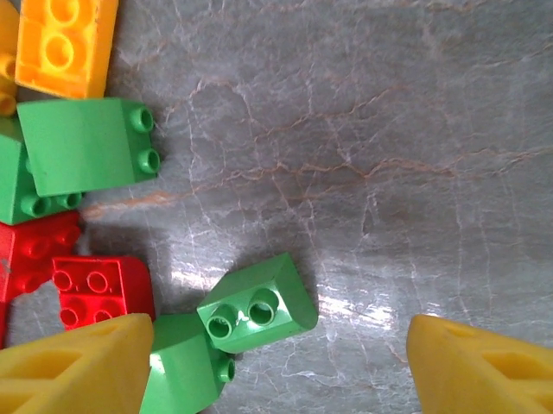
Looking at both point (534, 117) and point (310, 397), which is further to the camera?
point (310, 397)

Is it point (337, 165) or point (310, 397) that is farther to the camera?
point (310, 397)

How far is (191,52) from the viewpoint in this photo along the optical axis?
0.426ft

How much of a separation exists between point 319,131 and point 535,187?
7.8 centimetres

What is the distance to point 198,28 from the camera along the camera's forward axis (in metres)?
0.128

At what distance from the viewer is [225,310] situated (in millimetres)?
114

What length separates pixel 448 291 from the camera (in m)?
0.130

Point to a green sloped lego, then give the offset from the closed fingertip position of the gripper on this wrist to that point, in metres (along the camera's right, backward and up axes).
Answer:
(257, 303), offset (-0.008, -0.017, 0.003)

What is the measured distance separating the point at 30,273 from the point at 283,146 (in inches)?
4.43

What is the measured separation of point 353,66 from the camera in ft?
0.395

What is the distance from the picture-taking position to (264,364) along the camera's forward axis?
0.150m

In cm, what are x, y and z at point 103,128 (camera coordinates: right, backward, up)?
(-6.3, -11.9, 2.7)

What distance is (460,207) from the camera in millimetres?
123

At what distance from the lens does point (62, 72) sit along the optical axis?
12.7 cm

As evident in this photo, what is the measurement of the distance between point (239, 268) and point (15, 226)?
86 millimetres

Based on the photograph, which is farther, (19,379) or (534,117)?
(534,117)

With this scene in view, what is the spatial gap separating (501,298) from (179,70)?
0.152 meters

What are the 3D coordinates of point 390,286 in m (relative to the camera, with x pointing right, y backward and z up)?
(0.044, -0.133, -0.033)
